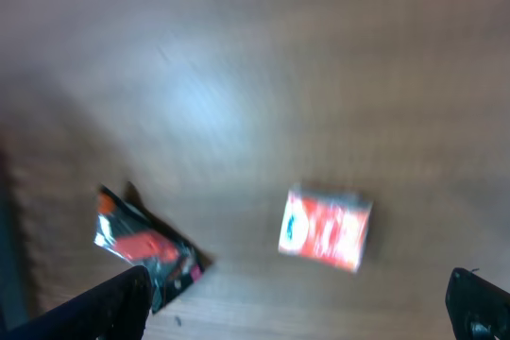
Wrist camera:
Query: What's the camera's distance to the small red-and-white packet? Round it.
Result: In this image, the depth of the small red-and-white packet is roughly 10 inches.
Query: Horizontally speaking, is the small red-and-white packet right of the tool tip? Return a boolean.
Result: True
